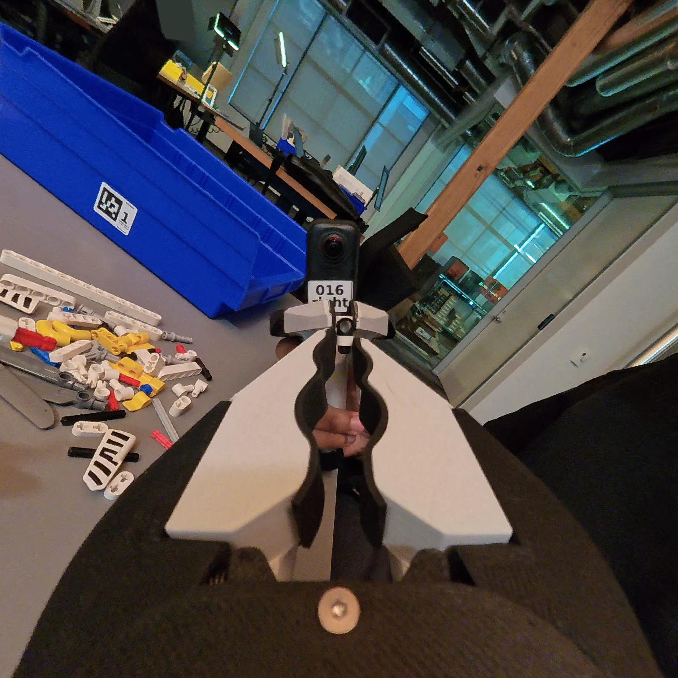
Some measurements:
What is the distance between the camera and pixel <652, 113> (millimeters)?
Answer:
2676 millimeters
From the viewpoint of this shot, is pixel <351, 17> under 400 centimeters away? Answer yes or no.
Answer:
no
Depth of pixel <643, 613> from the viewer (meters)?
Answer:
0.186 meters
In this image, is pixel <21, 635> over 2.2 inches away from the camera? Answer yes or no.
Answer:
yes
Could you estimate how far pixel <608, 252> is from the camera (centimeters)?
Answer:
298.8 centimeters
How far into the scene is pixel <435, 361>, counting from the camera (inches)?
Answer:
175.7 inches
